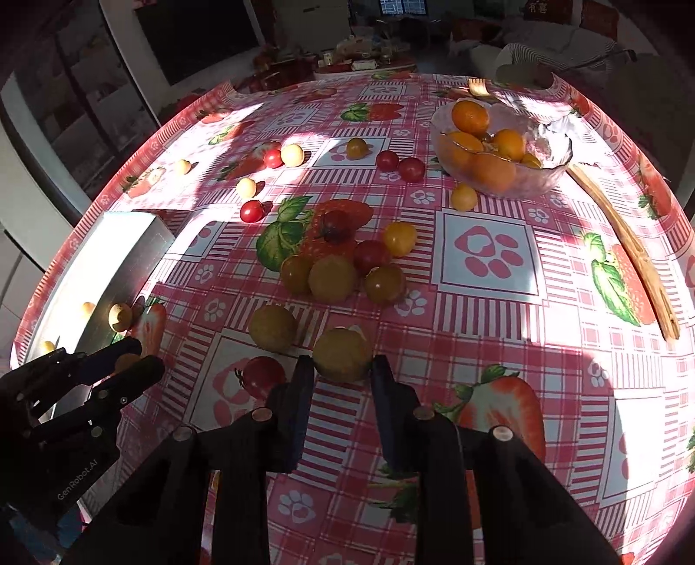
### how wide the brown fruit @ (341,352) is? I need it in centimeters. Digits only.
2.6

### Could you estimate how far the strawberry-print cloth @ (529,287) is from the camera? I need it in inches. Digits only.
5.2

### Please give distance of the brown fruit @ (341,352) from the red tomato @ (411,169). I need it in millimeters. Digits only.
155

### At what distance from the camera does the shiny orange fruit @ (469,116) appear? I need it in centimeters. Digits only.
17.1

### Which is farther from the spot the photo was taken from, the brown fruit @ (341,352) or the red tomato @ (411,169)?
red tomato

